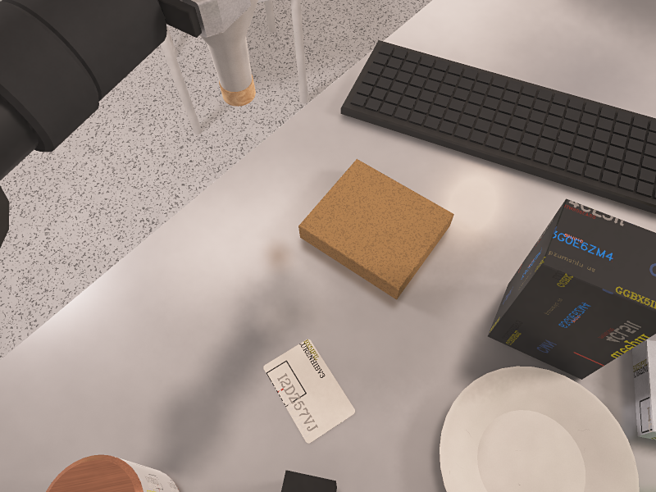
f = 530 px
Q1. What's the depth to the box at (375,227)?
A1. 56.5 centimeters.

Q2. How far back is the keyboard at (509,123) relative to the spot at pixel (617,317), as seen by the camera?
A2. 24.6 centimeters.

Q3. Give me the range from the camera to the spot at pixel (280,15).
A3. 205.9 centimeters.

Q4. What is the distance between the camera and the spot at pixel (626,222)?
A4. 40.2 centimeters.

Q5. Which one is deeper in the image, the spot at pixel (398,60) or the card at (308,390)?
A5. The spot at pixel (398,60).

